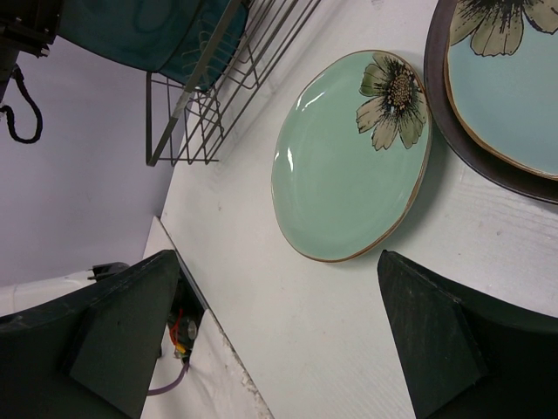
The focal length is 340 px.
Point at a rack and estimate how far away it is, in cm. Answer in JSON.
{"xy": [275, 21], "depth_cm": 48.8}
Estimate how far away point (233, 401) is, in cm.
42.8
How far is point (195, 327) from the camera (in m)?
0.545
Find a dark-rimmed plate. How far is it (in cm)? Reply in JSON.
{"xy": [486, 165], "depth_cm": 19.7}
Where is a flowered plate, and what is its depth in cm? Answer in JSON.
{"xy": [353, 143], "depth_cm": 32.6}
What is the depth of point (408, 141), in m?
0.267
